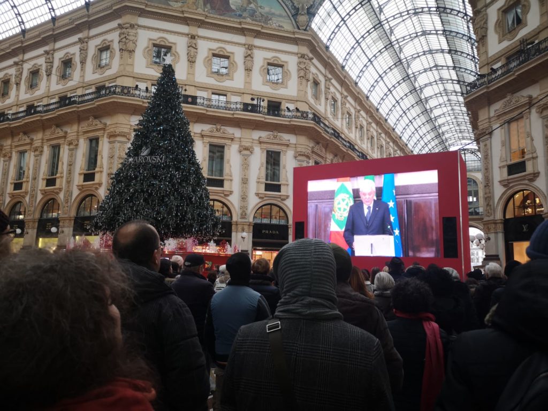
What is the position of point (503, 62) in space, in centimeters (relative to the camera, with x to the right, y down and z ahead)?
(1190, -743, 2044)

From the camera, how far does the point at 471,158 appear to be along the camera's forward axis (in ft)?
223

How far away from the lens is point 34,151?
91.2ft

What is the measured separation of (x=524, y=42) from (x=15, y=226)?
3152 centimetres

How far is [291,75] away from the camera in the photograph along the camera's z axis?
27.2 metres

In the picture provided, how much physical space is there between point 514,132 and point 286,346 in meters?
21.6

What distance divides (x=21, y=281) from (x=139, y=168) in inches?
517

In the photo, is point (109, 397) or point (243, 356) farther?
point (243, 356)

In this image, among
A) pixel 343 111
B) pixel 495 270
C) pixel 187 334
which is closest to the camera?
pixel 187 334

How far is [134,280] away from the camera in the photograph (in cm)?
221

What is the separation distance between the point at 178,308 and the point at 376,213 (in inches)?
500

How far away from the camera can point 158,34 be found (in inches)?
1009

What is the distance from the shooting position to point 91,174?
25188 millimetres

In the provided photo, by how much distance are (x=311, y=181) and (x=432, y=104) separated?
1575 inches

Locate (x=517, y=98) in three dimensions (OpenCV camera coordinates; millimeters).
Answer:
(11721, -5171, 18984)

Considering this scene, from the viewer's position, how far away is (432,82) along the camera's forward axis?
148 feet

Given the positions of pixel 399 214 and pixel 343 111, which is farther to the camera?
pixel 343 111

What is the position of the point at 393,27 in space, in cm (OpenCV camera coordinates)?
(1023, -1533, 3384)

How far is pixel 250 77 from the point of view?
26.5 metres

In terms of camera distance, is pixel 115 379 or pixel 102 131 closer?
pixel 115 379

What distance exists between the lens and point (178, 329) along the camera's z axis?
7.42ft

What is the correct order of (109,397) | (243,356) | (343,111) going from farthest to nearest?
(343,111) > (243,356) > (109,397)

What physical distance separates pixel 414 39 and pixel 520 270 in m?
41.0
